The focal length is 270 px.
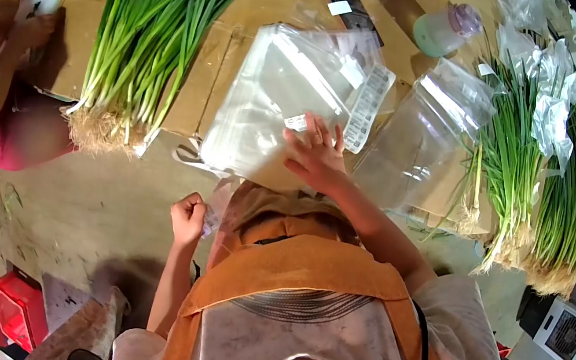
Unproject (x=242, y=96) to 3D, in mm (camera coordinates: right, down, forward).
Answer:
(-86, -160, 503)

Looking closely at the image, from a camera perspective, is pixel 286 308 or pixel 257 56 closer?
pixel 286 308

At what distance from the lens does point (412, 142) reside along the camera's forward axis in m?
0.599

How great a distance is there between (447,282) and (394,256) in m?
0.123

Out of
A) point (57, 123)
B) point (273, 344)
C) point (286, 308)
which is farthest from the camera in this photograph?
point (57, 123)

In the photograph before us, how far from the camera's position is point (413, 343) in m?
0.189

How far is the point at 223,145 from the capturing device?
51.6 cm

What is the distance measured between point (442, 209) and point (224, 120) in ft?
1.962

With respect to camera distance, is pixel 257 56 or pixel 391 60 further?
pixel 391 60

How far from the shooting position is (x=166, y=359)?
0.190 metres

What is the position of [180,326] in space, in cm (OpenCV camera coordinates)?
(-10.1, 14.6, 22.5)

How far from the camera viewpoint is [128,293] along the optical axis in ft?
4.611

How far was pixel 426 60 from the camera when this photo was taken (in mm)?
572

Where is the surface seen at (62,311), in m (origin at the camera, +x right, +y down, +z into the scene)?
(-1.762, 1.115, 1.427)

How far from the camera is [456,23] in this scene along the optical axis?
0.414 m

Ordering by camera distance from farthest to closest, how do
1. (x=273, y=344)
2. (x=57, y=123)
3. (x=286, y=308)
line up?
1. (x=57, y=123)
2. (x=286, y=308)
3. (x=273, y=344)

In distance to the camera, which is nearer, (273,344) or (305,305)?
(273,344)

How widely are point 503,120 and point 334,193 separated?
614mm

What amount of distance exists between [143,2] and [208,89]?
0.737 feet

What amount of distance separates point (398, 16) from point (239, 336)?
2.302ft

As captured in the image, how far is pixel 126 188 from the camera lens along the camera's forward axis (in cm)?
131.7

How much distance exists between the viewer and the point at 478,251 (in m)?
0.720

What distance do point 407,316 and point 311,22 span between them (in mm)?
551
